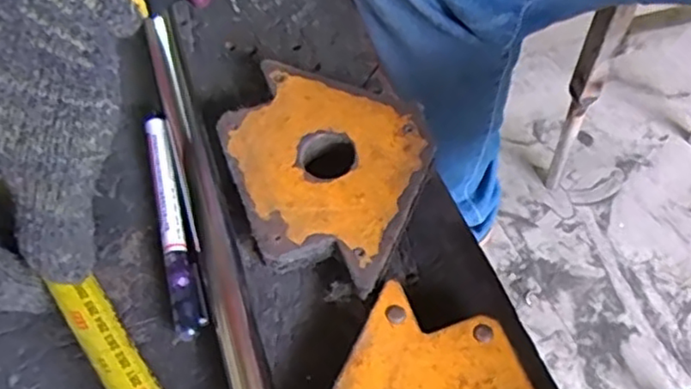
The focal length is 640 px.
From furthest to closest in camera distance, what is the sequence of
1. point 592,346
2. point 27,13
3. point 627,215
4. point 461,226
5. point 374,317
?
1. point 627,215
2. point 592,346
3. point 461,226
4. point 374,317
5. point 27,13

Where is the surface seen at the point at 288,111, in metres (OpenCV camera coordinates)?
(-0.029, -0.044, 0.352)

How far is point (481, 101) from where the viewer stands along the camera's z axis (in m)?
0.499

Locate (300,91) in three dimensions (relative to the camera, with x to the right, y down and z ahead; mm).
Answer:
(-23, -56, 360)

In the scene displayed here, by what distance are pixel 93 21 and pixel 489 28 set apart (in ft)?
0.782

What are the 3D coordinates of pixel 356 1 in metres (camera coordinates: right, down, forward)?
(0.009, -0.127, 0.437)

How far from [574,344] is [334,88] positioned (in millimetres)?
487

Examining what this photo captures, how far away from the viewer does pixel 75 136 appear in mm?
265

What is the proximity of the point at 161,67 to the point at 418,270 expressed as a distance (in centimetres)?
18.3

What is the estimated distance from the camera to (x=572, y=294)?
0.733 m

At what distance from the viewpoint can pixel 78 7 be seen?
264 millimetres

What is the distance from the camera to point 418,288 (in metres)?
0.313

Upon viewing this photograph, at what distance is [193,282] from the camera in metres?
0.307

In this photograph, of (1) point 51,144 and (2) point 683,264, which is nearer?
(1) point 51,144

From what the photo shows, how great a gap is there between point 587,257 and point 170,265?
1.935 feet

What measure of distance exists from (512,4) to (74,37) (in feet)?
0.863

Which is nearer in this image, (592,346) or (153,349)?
(153,349)

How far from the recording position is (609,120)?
0.873m

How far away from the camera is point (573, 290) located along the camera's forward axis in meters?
0.737

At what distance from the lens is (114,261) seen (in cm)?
32.2

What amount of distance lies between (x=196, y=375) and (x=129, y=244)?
79 mm

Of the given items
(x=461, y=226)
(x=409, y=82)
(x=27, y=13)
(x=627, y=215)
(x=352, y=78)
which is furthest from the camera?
(x=627, y=215)

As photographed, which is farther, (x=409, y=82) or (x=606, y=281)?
(x=606, y=281)
